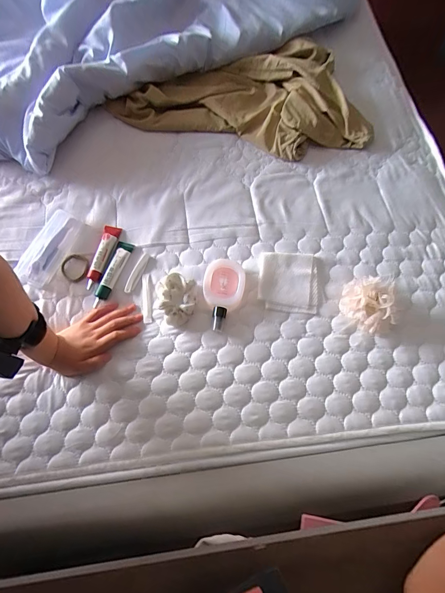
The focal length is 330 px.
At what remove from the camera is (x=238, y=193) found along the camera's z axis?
2.190 ft

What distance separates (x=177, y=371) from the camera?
0.54m

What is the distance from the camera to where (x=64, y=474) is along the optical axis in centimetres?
47.4

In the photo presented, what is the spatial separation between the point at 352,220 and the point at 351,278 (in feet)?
0.41

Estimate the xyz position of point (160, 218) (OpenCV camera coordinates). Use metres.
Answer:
(-0.119, -0.149, 0.640)

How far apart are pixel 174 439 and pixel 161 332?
16.7 cm

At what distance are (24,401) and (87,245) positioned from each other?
280 mm

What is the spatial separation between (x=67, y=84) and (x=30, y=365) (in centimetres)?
52.9

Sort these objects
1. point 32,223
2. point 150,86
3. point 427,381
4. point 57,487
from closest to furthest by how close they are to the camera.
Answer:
point 57,487, point 427,381, point 32,223, point 150,86

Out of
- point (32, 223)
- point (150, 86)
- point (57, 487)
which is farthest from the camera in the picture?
point (150, 86)

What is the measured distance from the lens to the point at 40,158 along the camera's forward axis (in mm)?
640

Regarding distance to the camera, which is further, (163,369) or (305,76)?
(305,76)

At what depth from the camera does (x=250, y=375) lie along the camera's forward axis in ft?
1.75

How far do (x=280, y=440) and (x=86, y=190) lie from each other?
57.4cm

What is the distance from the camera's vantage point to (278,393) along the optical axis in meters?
0.52

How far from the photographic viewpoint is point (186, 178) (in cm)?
67.7

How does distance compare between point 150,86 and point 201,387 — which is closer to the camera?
point 201,387

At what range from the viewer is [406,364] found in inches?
21.31

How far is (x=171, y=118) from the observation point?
2.351ft

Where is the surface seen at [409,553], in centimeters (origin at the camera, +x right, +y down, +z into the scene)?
(12.4, 17.0, 22.1)

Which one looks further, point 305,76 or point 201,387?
point 305,76

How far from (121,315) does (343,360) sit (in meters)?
0.37

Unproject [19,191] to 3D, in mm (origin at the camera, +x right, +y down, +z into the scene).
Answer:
(-393, -203, 647)
